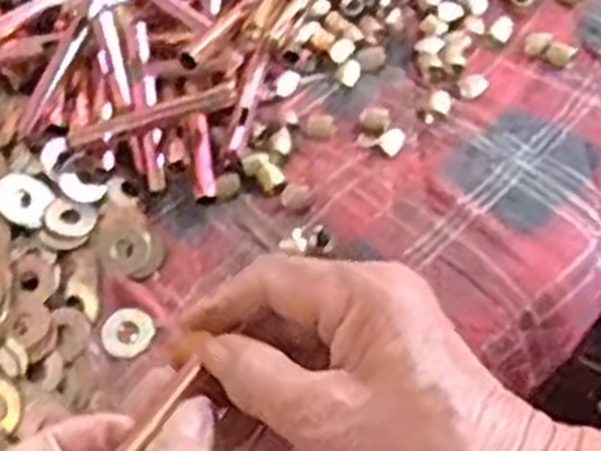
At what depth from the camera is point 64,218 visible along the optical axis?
45.8 centimetres

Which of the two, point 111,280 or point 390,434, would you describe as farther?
point 111,280

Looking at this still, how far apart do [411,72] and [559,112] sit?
0.258 ft

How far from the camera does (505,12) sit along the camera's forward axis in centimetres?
50.9

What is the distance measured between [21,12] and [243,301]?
0.808 feet

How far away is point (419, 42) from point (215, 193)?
14.2 centimetres

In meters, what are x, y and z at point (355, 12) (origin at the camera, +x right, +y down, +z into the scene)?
(0.030, -0.118, 0.520)

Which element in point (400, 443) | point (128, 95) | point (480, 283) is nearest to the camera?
point (400, 443)

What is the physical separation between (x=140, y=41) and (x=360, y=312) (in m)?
0.223

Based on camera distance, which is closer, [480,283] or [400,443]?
[400,443]

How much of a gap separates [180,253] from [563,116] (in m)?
0.202

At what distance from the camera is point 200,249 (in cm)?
45.7

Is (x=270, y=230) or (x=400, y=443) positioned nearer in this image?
(x=400, y=443)

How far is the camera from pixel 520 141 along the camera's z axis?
46.8 centimetres

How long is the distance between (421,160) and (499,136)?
4.1cm

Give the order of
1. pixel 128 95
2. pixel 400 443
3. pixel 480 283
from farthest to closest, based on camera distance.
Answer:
pixel 128 95 > pixel 480 283 > pixel 400 443

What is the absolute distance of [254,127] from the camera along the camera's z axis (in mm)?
487

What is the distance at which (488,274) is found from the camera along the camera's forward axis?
1.410ft

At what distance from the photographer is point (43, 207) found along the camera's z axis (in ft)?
1.499

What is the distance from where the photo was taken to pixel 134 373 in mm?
429

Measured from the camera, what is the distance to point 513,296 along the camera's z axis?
1.401 feet

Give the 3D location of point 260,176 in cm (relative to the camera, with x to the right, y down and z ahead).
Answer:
(-2.0, -2.4, 46.9)

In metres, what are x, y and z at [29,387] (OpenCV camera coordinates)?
(-0.120, 0.072, 0.416)
